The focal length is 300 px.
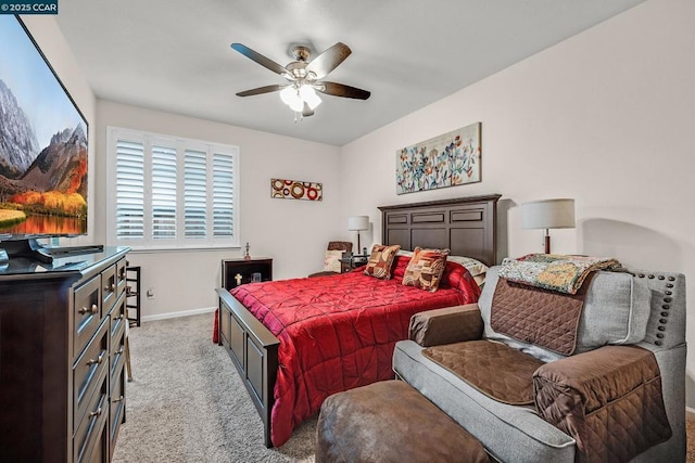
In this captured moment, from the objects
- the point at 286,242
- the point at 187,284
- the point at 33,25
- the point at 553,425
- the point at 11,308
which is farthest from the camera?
the point at 286,242

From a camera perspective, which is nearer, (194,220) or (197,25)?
(197,25)

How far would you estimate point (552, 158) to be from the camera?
2660 millimetres

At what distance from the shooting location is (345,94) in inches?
109

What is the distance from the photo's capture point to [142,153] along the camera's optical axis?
3891 mm

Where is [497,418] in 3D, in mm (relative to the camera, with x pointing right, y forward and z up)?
(574, 1146, -713)

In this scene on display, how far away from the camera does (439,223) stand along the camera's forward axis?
357cm

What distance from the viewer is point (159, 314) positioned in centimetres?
399

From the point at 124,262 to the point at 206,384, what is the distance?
3.77ft

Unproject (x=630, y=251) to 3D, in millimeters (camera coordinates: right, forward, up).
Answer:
(2088, 2219, -144)

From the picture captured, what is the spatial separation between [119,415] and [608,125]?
386cm

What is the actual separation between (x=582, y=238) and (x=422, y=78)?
6.95 feet

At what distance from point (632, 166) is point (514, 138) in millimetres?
967

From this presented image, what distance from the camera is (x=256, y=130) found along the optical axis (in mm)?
4684

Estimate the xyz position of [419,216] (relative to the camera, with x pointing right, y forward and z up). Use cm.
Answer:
(92, 382, 19)

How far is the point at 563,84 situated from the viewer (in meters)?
2.56

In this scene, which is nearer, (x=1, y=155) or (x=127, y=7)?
(x=1, y=155)

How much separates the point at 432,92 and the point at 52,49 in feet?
11.2

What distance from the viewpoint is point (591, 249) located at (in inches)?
95.2

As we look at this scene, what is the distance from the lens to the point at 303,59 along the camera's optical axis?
2.65m

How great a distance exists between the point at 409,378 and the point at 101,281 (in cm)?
154

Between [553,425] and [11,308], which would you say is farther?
[553,425]

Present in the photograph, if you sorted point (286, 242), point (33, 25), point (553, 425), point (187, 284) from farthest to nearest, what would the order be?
point (286, 242) → point (187, 284) → point (33, 25) → point (553, 425)
